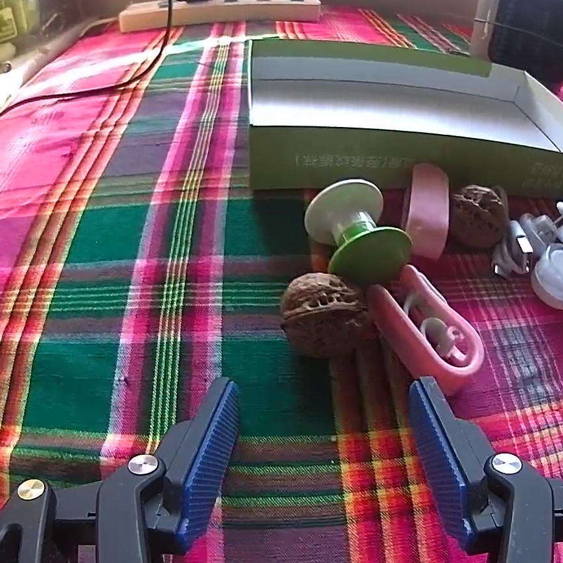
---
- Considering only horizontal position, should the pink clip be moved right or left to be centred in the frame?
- Left.
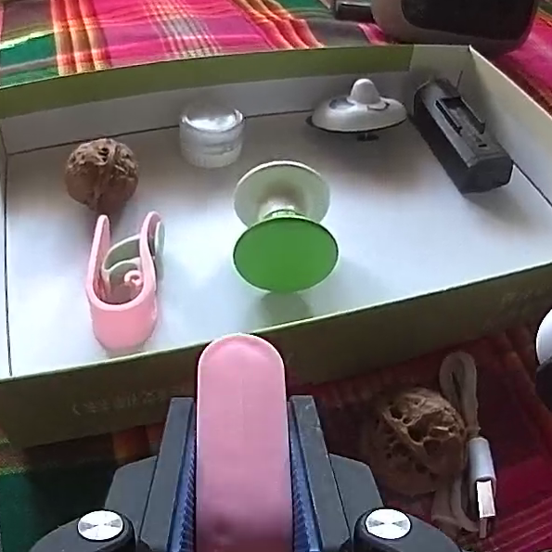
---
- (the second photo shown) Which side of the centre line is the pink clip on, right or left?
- Left.
